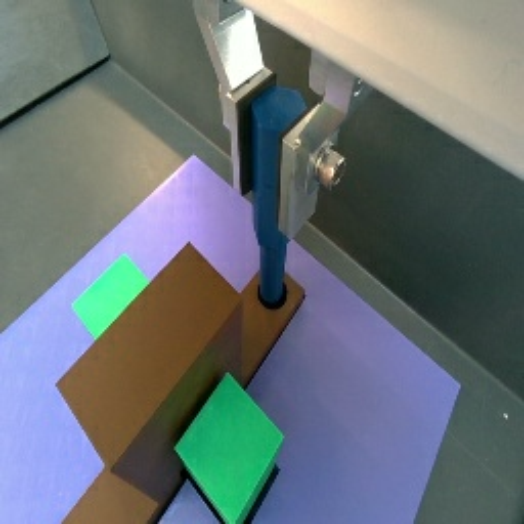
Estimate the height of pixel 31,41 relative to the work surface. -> 3.4 centimetres
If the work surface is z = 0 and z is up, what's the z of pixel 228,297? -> 13.3 centimetres
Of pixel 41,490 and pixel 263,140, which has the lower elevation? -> pixel 41,490
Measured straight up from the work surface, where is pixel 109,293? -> 10.9 centimetres
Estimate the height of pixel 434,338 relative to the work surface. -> 0.0 centimetres
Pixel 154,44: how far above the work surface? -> 4.6 centimetres
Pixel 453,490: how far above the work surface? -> 0.0 centimetres
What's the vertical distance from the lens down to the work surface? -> 23.9 centimetres
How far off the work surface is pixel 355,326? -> 5.4 centimetres
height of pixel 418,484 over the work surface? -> 5.5 centimetres
